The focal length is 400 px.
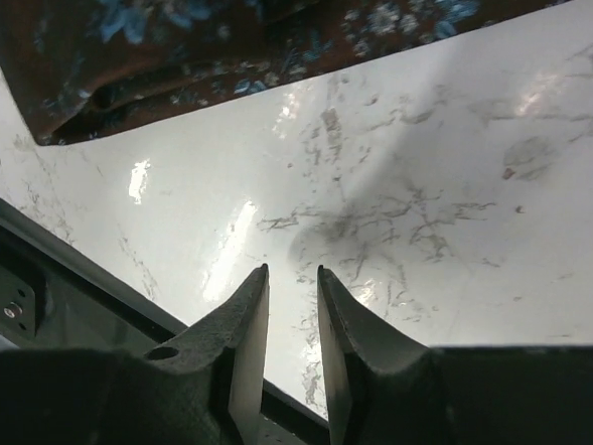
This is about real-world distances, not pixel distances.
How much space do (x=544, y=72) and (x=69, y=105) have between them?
118mm

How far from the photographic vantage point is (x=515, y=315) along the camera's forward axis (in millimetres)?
139

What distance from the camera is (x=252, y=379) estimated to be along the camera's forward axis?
0.324 feet

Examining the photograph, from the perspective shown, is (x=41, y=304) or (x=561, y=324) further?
(x=41, y=304)

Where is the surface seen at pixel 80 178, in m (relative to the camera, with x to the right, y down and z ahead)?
(-0.105, -0.021, 0.190)

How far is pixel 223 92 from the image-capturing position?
13.4cm

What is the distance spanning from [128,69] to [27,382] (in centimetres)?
6.3

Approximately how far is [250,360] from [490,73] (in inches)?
3.84

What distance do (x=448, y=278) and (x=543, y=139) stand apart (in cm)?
5.6

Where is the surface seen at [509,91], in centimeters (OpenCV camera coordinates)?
(5.8, -3.6, 10.6)

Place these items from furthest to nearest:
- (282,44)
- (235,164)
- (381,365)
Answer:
(235,164), (282,44), (381,365)

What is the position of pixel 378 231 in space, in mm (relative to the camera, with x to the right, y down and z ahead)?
(30, 3, 143)

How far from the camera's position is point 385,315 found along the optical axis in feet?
0.53

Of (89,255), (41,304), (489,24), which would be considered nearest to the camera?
(489,24)

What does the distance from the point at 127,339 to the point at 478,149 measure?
0.744 feet

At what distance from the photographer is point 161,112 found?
0.15 m

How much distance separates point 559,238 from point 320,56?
9.1 cm

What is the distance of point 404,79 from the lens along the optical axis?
4.51 inches

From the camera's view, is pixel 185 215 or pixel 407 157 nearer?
pixel 407 157

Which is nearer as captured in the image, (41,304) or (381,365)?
(381,365)

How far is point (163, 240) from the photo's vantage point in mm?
190

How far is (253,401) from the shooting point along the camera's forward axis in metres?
0.10

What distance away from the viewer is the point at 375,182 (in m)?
0.13
